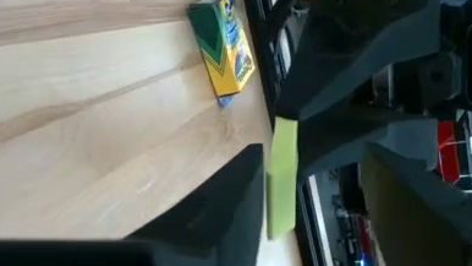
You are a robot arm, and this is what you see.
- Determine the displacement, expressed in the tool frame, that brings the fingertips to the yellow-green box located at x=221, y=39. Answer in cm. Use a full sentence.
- The gripper should go 6.7 cm left, 3.9 cm down and 30.7 cm forward.
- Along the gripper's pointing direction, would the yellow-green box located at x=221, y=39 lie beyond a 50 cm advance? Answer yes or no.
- No.
